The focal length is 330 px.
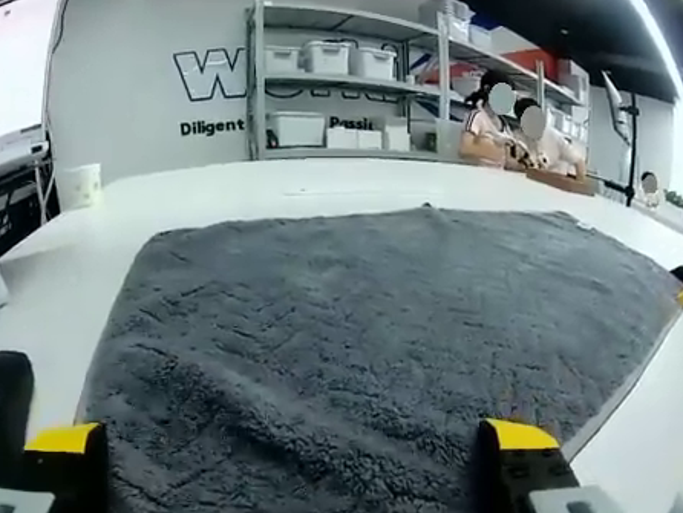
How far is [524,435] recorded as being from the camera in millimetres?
87

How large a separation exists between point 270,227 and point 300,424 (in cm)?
24.5

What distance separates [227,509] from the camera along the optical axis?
0.074m

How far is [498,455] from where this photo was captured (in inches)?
3.11

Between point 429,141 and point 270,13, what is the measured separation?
1.920 m

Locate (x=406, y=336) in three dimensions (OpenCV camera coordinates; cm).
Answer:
(3.7, 4.3, 17.2)

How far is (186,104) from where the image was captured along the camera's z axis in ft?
7.316

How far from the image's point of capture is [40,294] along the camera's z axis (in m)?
0.183

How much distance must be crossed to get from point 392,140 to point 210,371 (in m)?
2.831

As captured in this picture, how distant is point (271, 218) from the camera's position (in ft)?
1.245

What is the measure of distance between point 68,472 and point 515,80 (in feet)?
14.500

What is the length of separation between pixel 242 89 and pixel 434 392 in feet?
9.219

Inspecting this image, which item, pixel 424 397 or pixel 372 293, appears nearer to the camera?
pixel 424 397

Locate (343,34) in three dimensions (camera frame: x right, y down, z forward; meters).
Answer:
(0.114, -2.054, 2.489)

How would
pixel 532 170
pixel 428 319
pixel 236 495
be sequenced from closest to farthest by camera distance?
pixel 236 495 → pixel 428 319 → pixel 532 170

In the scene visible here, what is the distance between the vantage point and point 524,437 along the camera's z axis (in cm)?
8.7

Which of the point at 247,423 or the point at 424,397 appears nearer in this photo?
the point at 247,423

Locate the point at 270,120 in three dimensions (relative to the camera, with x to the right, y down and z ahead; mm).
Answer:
(-516, -1071, 2323)

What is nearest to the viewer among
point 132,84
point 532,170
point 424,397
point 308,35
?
point 424,397

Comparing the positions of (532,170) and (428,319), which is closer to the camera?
(428,319)

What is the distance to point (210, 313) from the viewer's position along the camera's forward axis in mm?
178

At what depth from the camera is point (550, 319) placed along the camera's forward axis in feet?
0.636

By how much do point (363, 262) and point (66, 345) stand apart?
22.3cm
